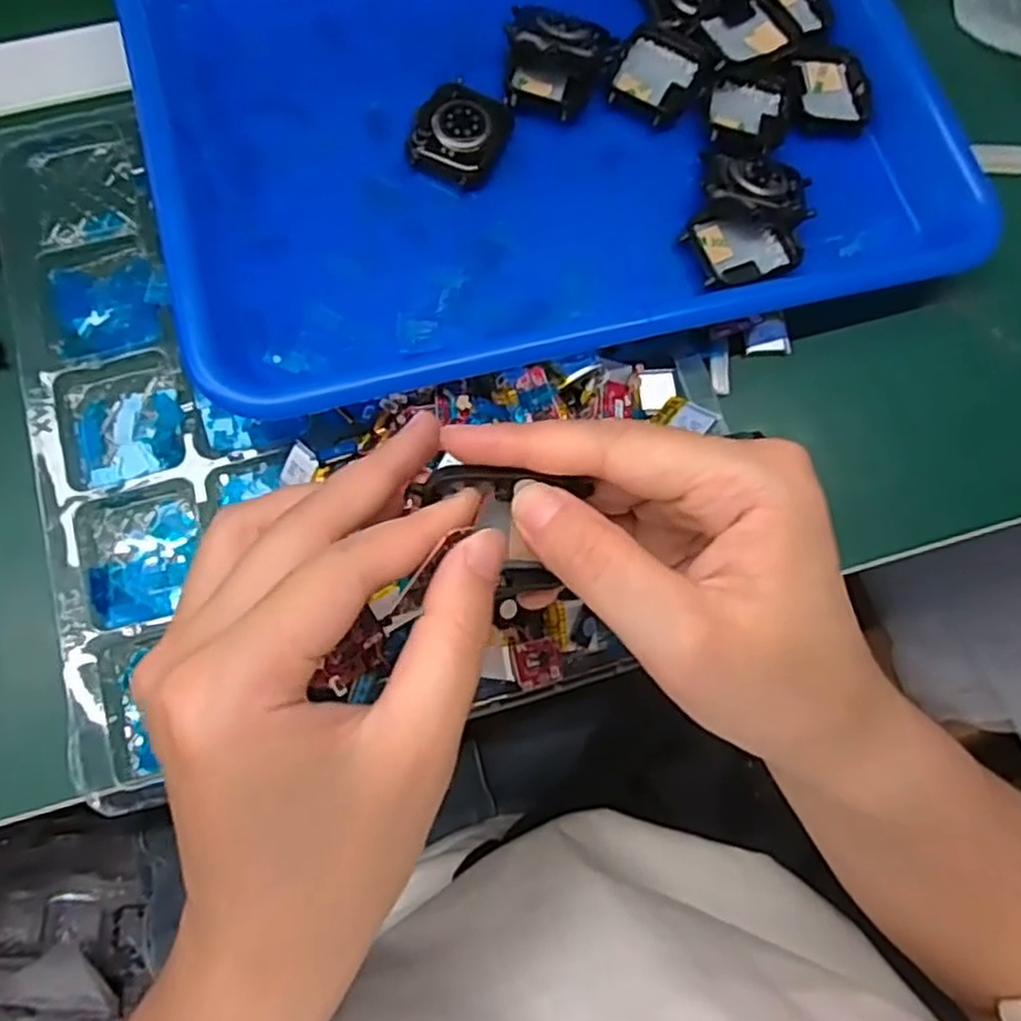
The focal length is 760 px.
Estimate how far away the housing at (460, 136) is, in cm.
31.3
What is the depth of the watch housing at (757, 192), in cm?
31.2
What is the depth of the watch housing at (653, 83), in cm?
33.3
